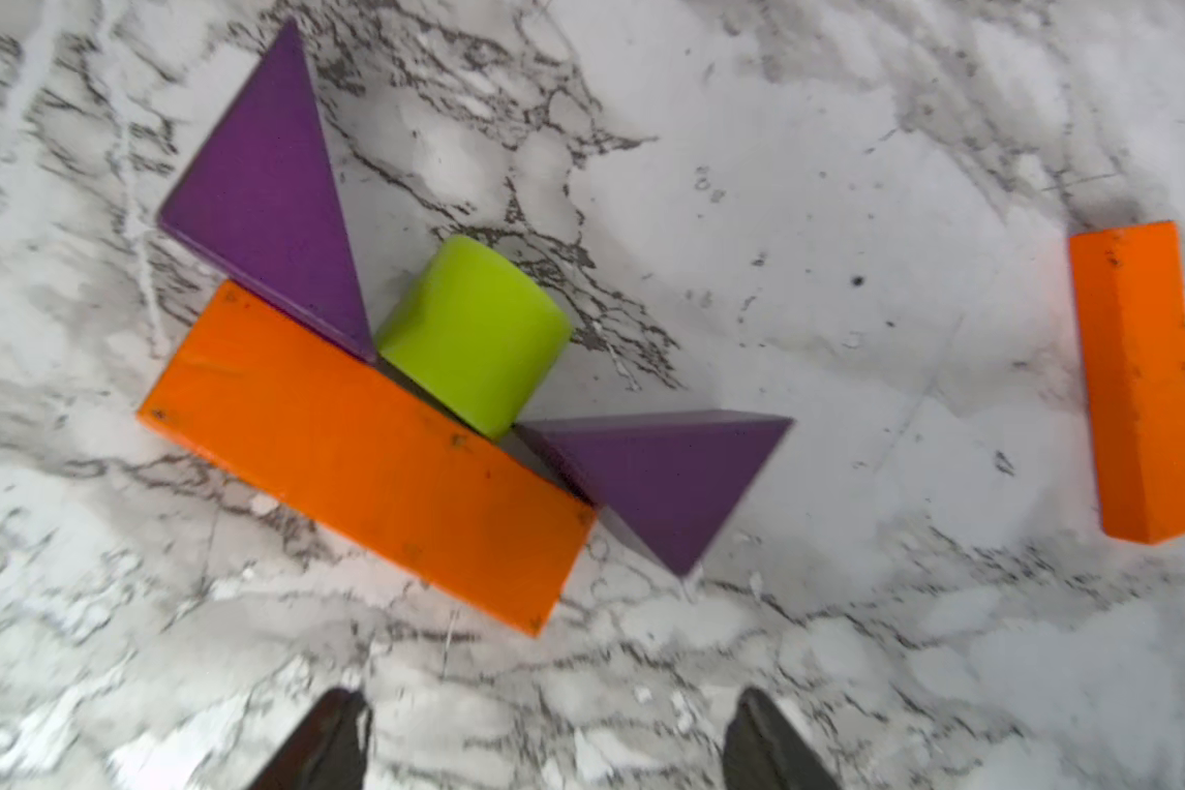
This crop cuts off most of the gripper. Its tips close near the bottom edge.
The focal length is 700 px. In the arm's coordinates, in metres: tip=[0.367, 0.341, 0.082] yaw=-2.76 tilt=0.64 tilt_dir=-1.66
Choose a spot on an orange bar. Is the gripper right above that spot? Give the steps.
Orange bar: pixel (364, 456)
Spot straight below the gripper: (463, 614)
Error right in the image: about -0.023 m
Error up in the image: about 0.034 m
Image right, in the arm's axes = (cos(yaw), sin(yaw)) = (cos(-2.76), sin(-2.76)) = (-0.928, -0.372)
Image up, in the arm's axes = (-sin(yaw), cos(yaw)) = (0.372, -0.928)
Move = error right * image right + error up * image up = -0.023 * (-0.928, -0.372) + 0.034 * (0.372, -0.928) = (0.034, -0.023) m
Target = tip + move = (0.367, 0.341) + (0.034, -0.023) = (0.401, 0.318) m
Length of the move = sqrt(0.034^2 + (-0.023)^2) = 0.041 m
Lined up (within 0.02 m)? 0.041 >= 0.02, so no
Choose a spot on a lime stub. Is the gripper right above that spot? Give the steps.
Lime stub: pixel (473, 334)
Spot straight below the gripper: (463, 614)
Error right in the image: about -0.002 m
Error up in the image: about 0.057 m
Image right, in the arm's axes = (cos(yaw), sin(yaw)) = (cos(-2.76), sin(-2.76)) = (-0.928, -0.372)
Image up, in the arm's axes = (-sin(yaw), cos(yaw)) = (0.372, -0.928)
Move = error right * image right + error up * image up = -0.002 * (-0.928, -0.372) + 0.057 * (0.372, -0.928) = (0.023, -0.052) m
Target = tip + move = (0.367, 0.341) + (0.023, -0.052) = (0.390, 0.289) m
Length of the move = sqrt(0.023^2 + (-0.052)^2) = 0.057 m
Lined up (within 0.02 m)? 0.057 >= 0.02, so no
